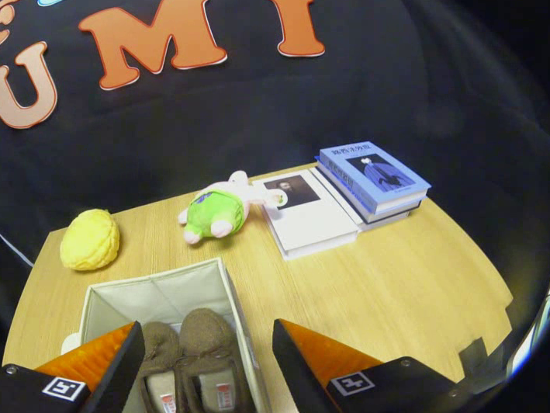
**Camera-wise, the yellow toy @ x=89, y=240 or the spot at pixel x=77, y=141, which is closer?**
the yellow toy @ x=89, y=240

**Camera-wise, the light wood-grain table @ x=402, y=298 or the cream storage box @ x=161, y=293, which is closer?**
the cream storage box

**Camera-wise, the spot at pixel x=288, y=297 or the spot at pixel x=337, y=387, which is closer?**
the spot at pixel x=337, y=387

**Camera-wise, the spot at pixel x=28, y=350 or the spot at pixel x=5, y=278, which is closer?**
the spot at pixel x=28, y=350

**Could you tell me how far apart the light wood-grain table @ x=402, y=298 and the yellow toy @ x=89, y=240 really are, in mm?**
roughly 633 millimetres

